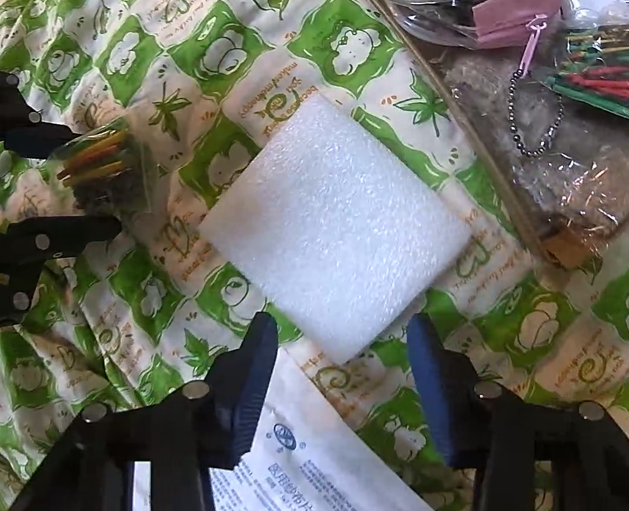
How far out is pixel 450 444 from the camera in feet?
0.20

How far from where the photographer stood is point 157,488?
5.1 centimetres

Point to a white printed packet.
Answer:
(335, 493)

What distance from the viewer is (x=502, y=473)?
0.05 m

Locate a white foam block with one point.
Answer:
[341, 225]

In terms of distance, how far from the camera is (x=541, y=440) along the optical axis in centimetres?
5.4
